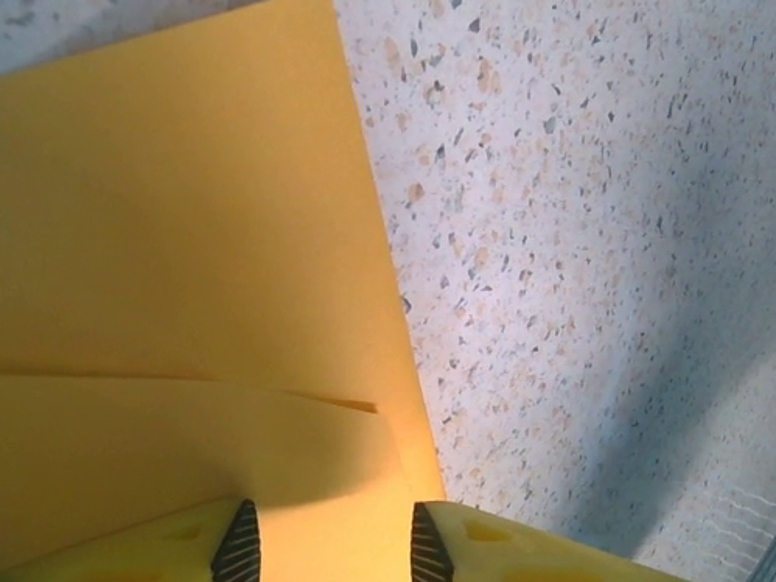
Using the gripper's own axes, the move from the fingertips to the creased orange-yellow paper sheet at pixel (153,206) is 1 inch left, 2 inches up and 0 inches forward.
